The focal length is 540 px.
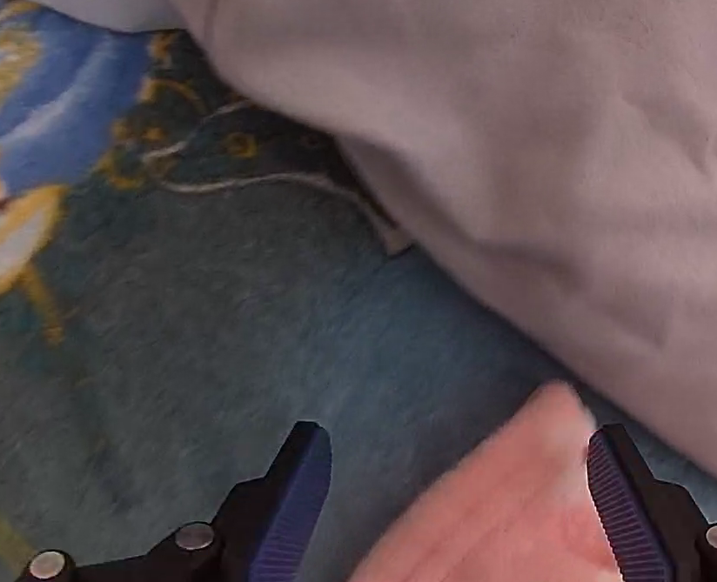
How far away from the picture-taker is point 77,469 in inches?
5.12

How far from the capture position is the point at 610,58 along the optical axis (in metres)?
0.084

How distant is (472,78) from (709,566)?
0.304 ft

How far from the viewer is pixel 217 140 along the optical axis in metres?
0.159

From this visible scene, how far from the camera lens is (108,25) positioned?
14.0 cm

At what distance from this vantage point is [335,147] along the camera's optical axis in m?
0.166

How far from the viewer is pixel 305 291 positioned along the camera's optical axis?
0.153 m

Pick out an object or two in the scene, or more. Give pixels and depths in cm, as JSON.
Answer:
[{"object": "bulky grey-blue duvet", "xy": [489, 27], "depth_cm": 8.5}, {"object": "teal floral blanket", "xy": [10, 288], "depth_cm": 13.6}]

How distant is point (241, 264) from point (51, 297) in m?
0.060

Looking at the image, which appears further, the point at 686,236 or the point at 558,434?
the point at 558,434

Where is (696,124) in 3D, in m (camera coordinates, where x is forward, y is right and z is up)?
(0.088, 0.067, 0.034)

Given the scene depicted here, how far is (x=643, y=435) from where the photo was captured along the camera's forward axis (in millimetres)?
155

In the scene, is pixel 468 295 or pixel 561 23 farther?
pixel 468 295

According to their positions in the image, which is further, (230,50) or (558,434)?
(558,434)

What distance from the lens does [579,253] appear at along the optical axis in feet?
0.336

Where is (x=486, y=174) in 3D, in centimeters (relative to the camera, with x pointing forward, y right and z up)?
(9.9, 2.4, 2.3)

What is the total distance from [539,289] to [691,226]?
0.037 meters

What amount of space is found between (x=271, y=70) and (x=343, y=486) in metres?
0.108
